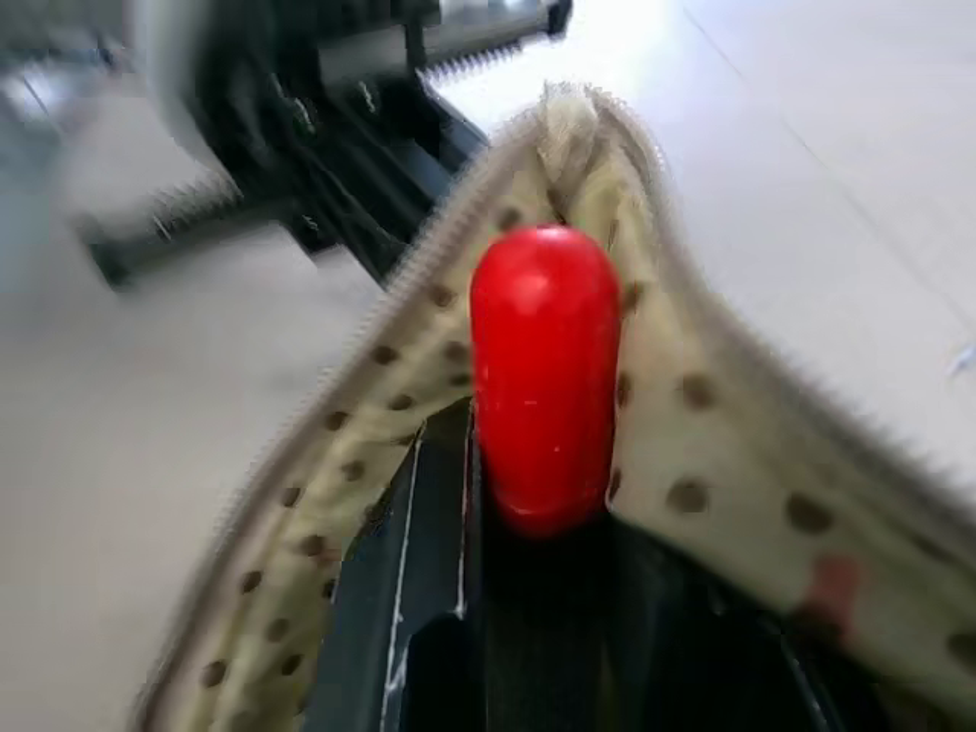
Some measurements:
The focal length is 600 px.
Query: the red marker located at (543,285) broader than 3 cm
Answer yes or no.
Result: No.
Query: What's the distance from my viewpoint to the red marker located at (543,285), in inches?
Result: 2.4 in.
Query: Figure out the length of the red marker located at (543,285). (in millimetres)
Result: 36 mm.
